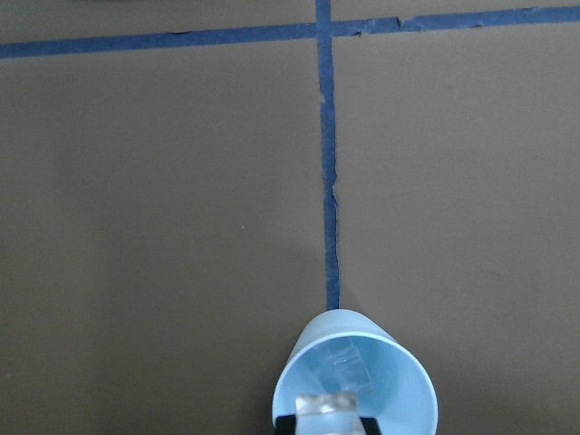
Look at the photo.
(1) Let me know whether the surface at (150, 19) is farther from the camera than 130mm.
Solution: Yes.
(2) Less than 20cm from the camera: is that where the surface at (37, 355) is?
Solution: No.
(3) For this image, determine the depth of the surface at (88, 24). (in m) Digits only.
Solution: 0.280
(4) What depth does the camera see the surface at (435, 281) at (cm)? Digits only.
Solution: 27.6
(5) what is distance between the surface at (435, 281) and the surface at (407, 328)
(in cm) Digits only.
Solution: 3.6
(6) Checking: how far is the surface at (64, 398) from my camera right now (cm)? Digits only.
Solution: 29.0
